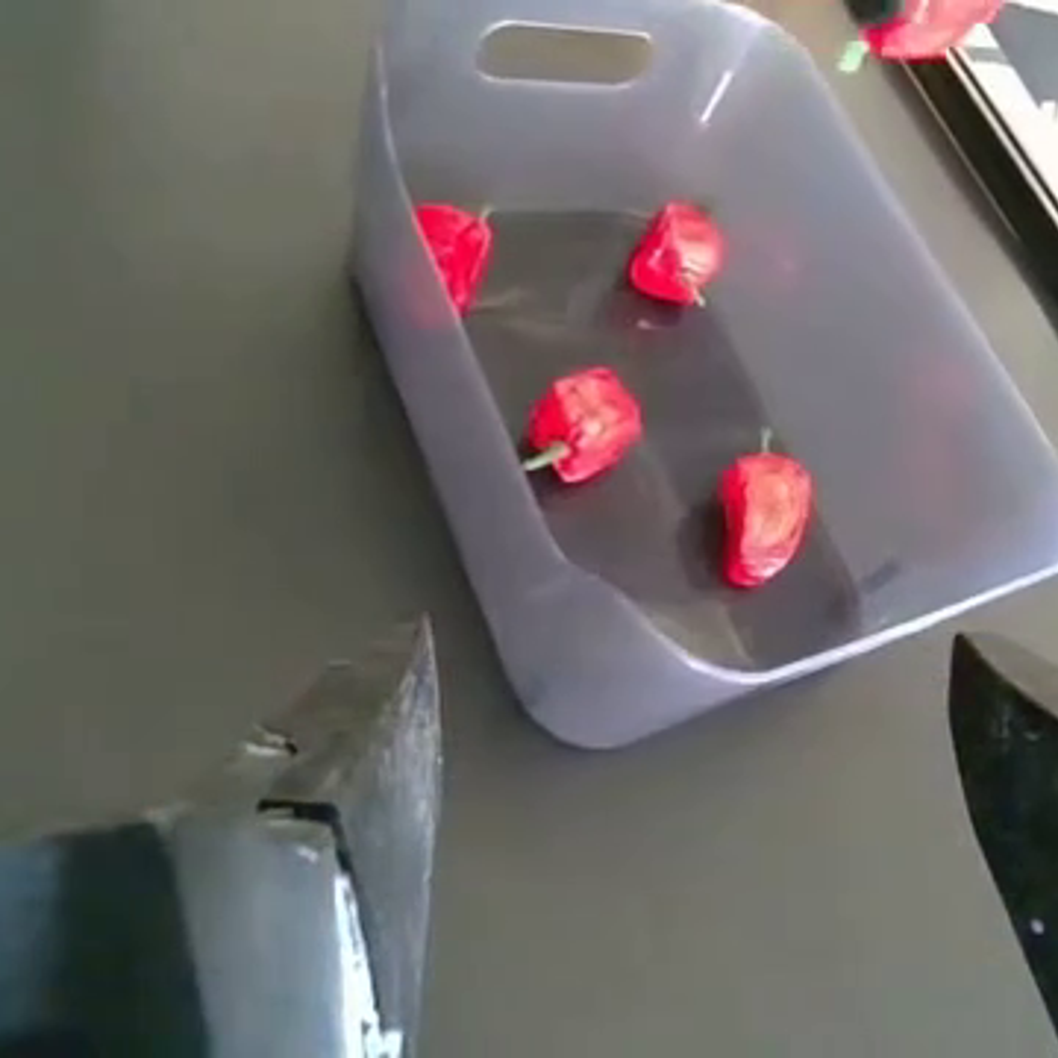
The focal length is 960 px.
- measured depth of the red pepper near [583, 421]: 27.0 cm
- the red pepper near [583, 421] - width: 2.8 cm
